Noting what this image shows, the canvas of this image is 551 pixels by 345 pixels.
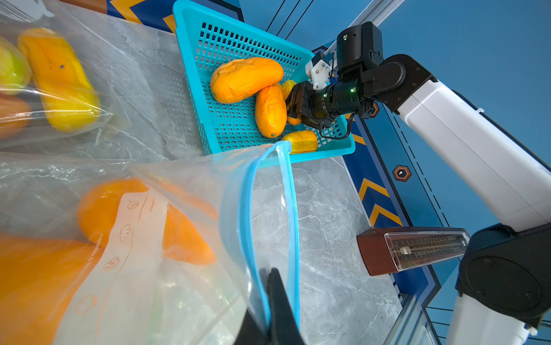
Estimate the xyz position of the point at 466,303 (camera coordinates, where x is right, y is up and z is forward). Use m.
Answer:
(0.230, -0.146, 0.224)

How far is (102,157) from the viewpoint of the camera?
0.253 m

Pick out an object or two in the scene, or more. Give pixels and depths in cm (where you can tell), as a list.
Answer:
- clear zip-top bag (178,239)
- teal basket (191,59): 26.0 cm

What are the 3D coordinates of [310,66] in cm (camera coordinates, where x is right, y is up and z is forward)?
(9.1, 21.6, 43.6)

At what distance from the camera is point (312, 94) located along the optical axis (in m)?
0.403

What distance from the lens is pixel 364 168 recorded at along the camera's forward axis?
2.078ft

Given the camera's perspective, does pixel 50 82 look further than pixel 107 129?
No

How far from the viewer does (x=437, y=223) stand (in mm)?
505

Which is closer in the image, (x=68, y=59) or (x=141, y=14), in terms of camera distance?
(x=68, y=59)

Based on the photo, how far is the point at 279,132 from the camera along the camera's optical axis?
403 millimetres

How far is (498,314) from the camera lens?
20.6cm

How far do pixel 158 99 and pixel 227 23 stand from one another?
16.9cm

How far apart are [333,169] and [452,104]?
0.330m

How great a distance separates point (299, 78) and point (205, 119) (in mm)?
368

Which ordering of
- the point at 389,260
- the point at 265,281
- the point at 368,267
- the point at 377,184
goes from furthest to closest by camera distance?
the point at 377,184 > the point at 368,267 > the point at 389,260 > the point at 265,281

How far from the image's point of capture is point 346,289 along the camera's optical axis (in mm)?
419

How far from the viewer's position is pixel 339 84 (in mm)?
348

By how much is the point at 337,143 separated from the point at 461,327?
0.336 meters
